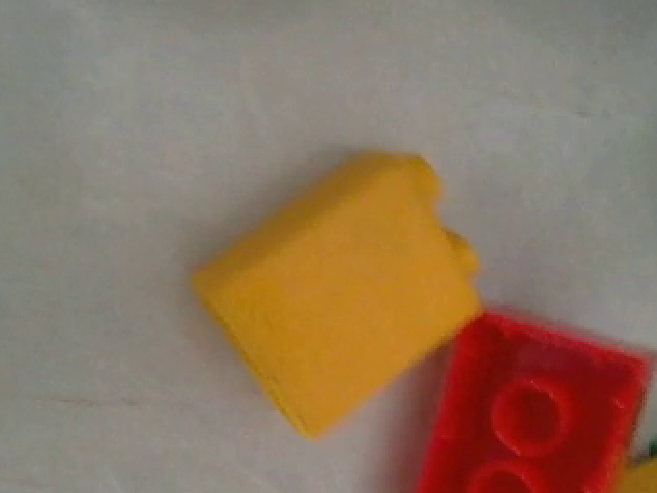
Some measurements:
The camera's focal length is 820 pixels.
Compute the depth of the yellow-orange brick @ (x=336, y=284) in camera coordinates. (in cm) -> Around 12.8 centimetres.
Estimate how far from the lens the red brick @ (x=527, y=458) is. (in cm) -> Roughly 14.2 centimetres.
In this image, is pixel (x=320, y=320) over 30 centimetres away from the camera? -> no
Let me know the depth of pixel (x=233, y=245). (in cm) -> Maybe 13.5 centimetres.
What's the camera's distance to pixel (x=641, y=160)? (in cm) -> 16.9 centimetres or so.
What's the camera depth reading for pixel (x=326, y=1)? (in cm) -> That's 13.6 centimetres.
Along the viewing direction, how far away is pixel (x=195, y=245)? (in cm) -> I'd estimate 13.4 centimetres.
What's the z-distance of pixel (x=239, y=73) from the camera? (in cm) -> That's 13.2 centimetres.
